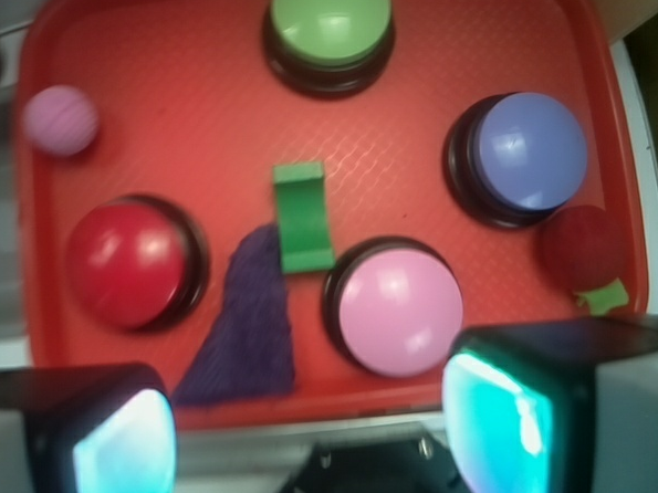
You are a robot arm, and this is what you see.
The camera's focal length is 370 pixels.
Question: Looking at this photo, what's the depth of the surface at (53, 128)? I need it in cm. Round it. Leave out the unit.
Answer: 20

Question: Which one is more distant from the lens: the surface at (617, 84) or the surface at (38, 115)?
Answer: surface at (617, 84)

Question: Checking: how far is the surface at (513, 199) from my camera right now? I need it in cm. Round it. Leave out the unit.
Answer: 22

